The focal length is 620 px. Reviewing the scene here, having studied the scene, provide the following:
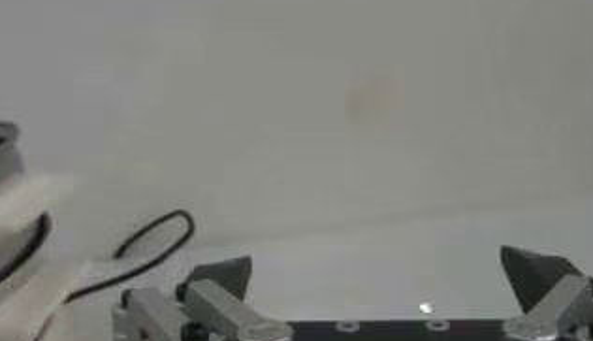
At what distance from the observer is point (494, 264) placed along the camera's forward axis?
575 millimetres

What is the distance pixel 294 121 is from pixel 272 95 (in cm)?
3.8

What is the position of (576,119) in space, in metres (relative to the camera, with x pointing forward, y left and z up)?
(0.641, -0.302, 0.054)

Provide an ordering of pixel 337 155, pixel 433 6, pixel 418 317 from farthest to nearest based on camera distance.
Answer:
pixel 337 155
pixel 433 6
pixel 418 317

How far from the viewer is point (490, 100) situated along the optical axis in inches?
25.46

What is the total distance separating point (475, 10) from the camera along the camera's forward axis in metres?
0.617

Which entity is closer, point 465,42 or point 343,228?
point 465,42

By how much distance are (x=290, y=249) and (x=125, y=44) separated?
286 mm

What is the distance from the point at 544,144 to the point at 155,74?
43.2 cm

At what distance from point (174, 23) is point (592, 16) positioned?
43.8 centimetres

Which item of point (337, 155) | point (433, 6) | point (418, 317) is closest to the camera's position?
point (418, 317)

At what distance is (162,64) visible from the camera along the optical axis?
682 mm

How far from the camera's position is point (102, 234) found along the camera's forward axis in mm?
764

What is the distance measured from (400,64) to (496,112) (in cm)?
11.6

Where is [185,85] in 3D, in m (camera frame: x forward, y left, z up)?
(0.686, 0.120, 0.094)

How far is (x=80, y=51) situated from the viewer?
0.689m

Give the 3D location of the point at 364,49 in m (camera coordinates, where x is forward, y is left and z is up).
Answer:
(0.647, -0.072, 0.128)

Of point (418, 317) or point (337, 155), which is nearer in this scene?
point (418, 317)

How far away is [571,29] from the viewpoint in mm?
610

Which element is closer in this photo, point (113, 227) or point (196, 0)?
point (196, 0)

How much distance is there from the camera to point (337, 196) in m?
0.707

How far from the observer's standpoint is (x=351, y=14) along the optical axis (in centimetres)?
63.6

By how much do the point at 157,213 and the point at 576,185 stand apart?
1.571 ft
